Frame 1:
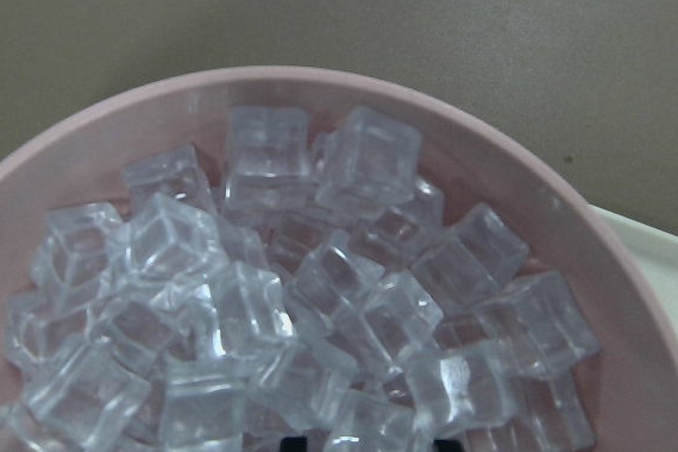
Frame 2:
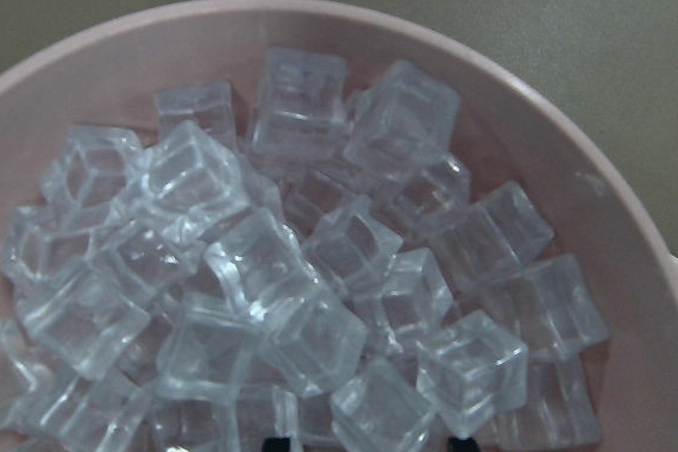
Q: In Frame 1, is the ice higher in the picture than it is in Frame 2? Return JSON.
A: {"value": "yes"}
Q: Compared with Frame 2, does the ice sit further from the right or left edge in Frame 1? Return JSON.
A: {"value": "right"}
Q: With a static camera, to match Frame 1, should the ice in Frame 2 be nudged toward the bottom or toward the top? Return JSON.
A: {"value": "toward the top"}
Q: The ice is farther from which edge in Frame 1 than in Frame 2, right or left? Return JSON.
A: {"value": "right"}
